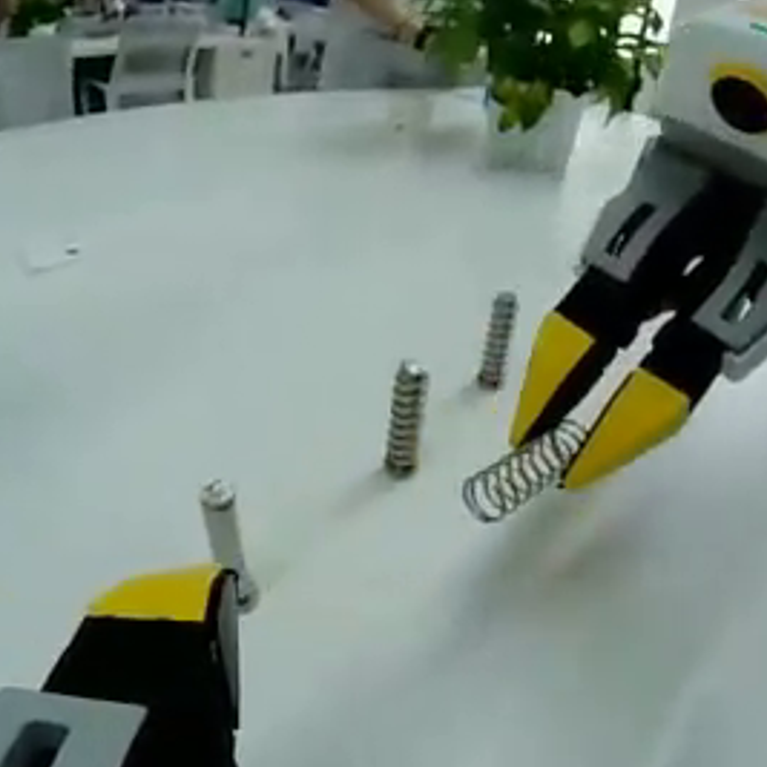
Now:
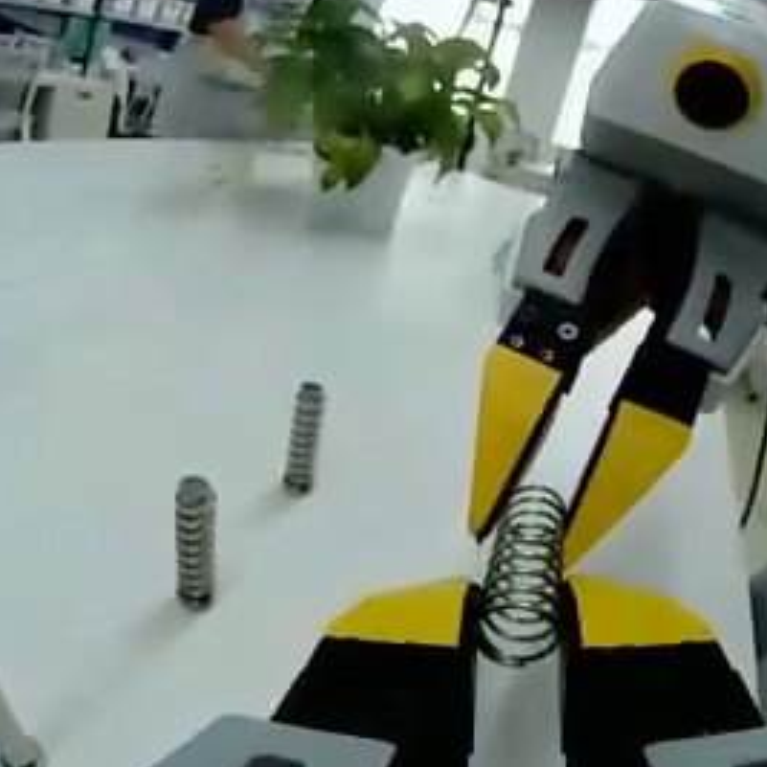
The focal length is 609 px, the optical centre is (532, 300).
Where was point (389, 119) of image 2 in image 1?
[559, 65]
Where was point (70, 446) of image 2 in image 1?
[282, 351]
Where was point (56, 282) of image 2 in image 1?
[253, 220]
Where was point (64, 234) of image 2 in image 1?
[254, 178]
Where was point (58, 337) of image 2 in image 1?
[262, 265]
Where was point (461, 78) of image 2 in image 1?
[624, 25]
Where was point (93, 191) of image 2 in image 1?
[274, 140]
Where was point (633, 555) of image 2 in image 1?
out of view
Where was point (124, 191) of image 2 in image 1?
[305, 138]
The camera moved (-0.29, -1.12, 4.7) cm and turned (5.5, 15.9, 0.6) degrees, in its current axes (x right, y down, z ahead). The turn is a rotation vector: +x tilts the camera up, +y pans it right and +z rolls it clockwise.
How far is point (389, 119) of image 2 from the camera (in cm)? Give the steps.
Same point in image 1: (559, 65)
Lens distortion: too large to triangulate
Estimated depth ≈ 77.6 cm
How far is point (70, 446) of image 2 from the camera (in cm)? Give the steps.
Same point in image 1: (282, 351)
Lens distortion: too large to triangulate
Estimated depth ≈ 23.5 cm
